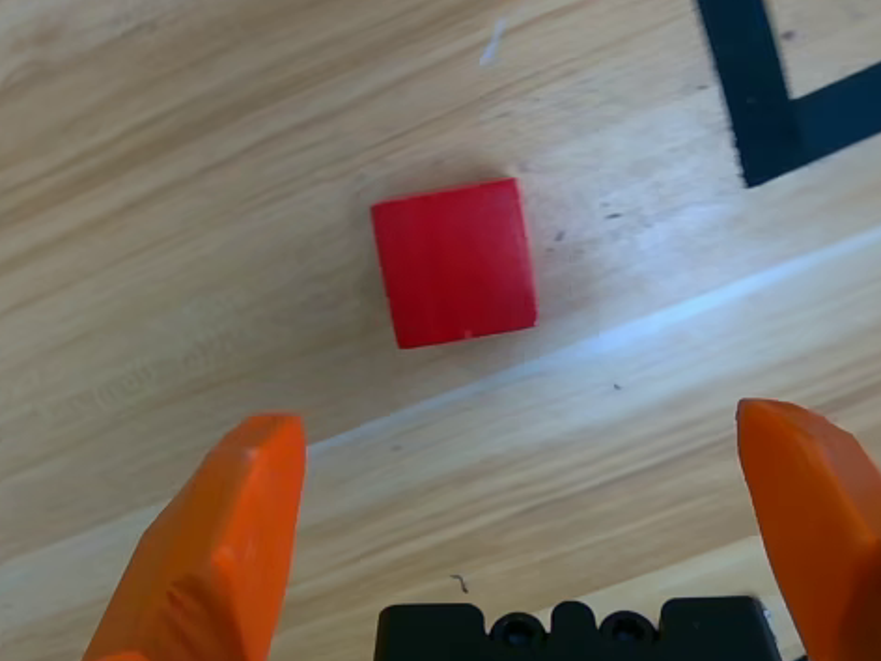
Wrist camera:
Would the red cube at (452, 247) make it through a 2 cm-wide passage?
no
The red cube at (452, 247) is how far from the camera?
0.194 m
